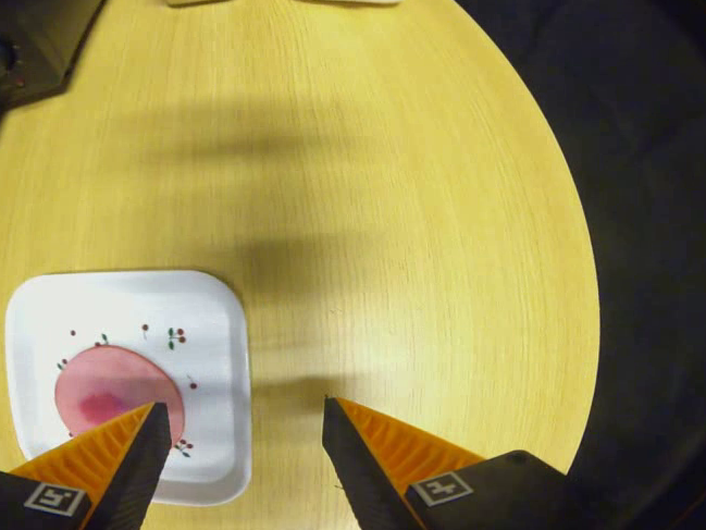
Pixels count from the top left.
The scene depth at the round wooden table at 298,184 is 20.2cm.
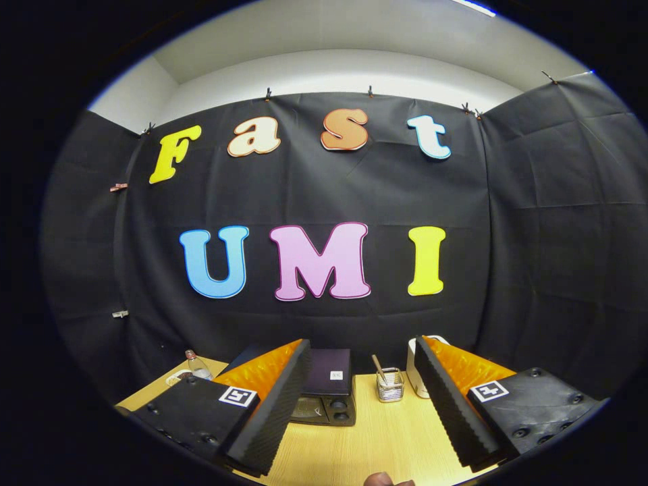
The scene depth at the white container at 412,378 is 52.1cm.
